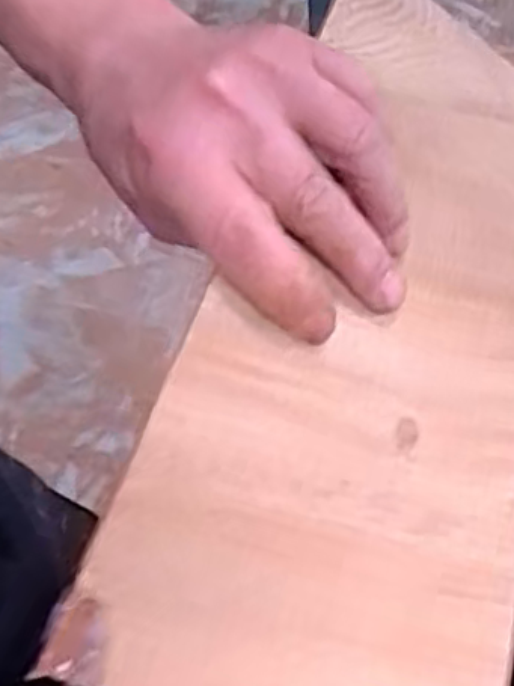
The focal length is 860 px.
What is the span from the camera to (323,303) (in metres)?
0.27

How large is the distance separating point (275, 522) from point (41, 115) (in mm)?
1541

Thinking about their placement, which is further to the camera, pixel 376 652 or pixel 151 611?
pixel 376 652

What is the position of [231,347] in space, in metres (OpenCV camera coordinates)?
(-0.007, 0.000, 0.273)

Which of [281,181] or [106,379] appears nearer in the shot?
[281,181]

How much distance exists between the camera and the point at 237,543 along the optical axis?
10.07 inches

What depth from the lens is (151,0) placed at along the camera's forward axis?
318mm

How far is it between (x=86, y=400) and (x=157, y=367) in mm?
117

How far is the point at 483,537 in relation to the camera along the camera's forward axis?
0.30 metres

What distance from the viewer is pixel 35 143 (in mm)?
1653

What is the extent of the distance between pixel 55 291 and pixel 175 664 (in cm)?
131.3

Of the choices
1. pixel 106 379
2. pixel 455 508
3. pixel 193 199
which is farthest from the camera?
pixel 106 379

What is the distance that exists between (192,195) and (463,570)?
0.15m

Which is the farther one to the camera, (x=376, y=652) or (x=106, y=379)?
(x=106, y=379)

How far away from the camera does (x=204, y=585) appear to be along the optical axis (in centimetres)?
24.7

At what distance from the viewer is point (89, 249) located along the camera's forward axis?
149.7 cm

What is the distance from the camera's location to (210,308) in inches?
10.75

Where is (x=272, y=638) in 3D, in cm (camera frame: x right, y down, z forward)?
(0.5, 7.7, 25.2)

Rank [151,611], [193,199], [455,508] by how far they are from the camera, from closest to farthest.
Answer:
[151,611], [193,199], [455,508]

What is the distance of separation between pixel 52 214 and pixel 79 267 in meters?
0.12

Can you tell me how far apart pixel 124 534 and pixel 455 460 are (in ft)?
0.39

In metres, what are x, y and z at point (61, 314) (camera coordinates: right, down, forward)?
(-0.313, -0.056, 1.477)

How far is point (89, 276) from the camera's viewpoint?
1.50 metres
